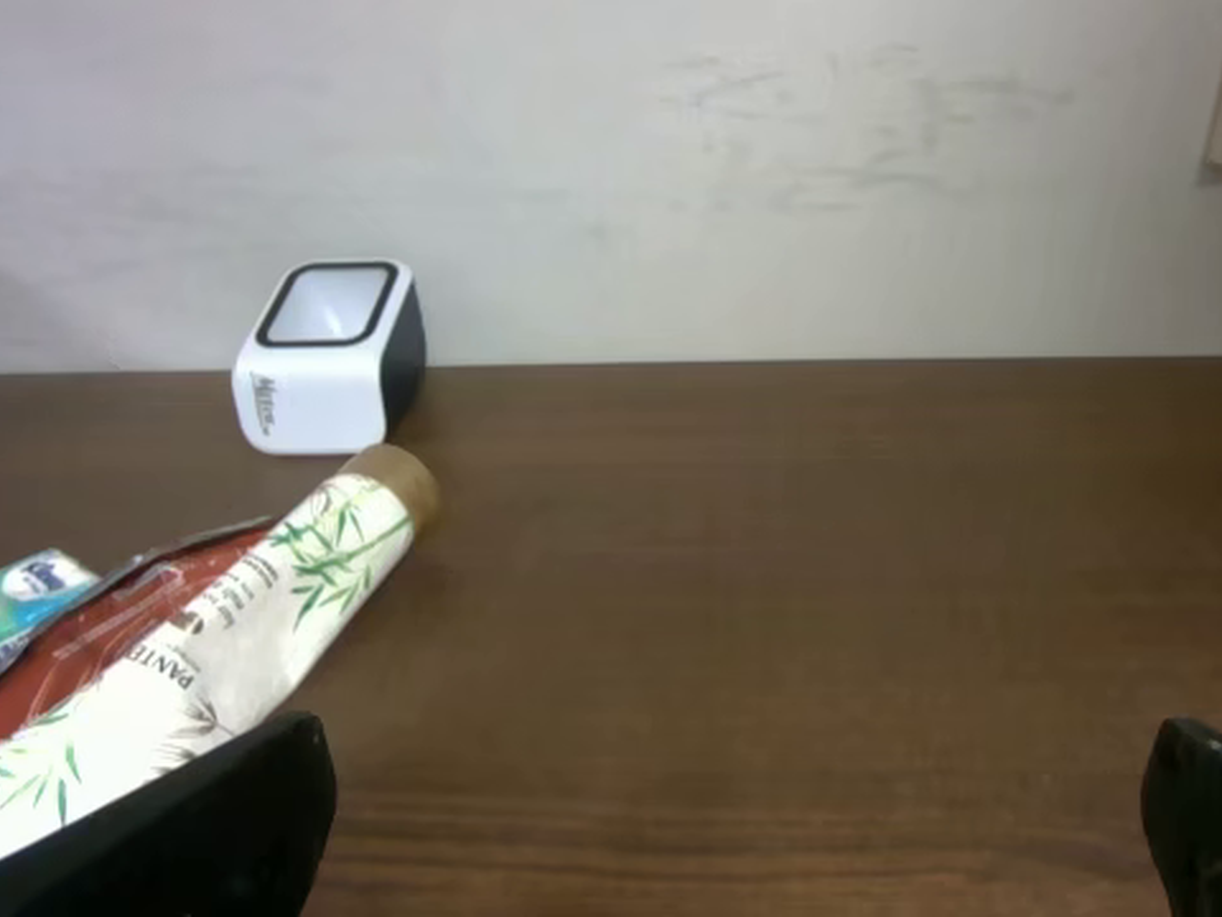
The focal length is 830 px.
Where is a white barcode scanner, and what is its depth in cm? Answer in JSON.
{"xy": [329, 360], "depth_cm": 49.1}
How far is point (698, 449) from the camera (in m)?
0.512
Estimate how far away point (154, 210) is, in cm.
57.8
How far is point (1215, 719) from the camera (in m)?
0.317
